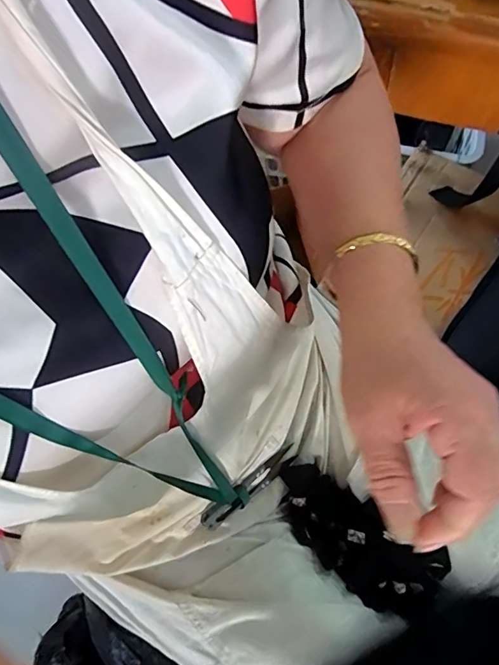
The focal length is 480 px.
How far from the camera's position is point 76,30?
178mm

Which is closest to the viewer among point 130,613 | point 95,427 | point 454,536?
point 454,536

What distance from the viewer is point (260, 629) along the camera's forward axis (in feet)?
1.189

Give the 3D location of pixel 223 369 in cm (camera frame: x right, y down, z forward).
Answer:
(-1.5, 2.3, 28.4)

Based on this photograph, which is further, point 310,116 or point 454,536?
point 310,116

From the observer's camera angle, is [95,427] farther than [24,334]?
Yes

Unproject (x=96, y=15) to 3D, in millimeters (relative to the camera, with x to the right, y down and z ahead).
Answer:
(-50, -104, 178)

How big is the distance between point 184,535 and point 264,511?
75 mm

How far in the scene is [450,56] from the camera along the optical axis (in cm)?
43.8

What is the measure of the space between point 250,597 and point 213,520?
0.071 meters

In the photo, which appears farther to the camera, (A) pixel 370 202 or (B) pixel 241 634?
(B) pixel 241 634

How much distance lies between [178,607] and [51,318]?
28.1cm

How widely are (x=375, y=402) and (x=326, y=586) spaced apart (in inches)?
9.78

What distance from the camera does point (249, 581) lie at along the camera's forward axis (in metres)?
0.382

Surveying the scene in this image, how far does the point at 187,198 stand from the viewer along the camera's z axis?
8.78 inches

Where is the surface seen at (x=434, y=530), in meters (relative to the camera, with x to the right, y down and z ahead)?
(0.088, 0.095, 0.211)

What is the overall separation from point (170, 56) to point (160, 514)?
0.304m

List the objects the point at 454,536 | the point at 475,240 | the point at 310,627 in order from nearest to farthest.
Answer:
the point at 454,536, the point at 310,627, the point at 475,240

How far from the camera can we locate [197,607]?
373mm

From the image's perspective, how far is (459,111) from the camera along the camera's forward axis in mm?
490

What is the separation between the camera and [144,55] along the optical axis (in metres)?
0.193

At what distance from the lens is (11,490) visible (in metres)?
0.237

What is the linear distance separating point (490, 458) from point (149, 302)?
17.5 centimetres
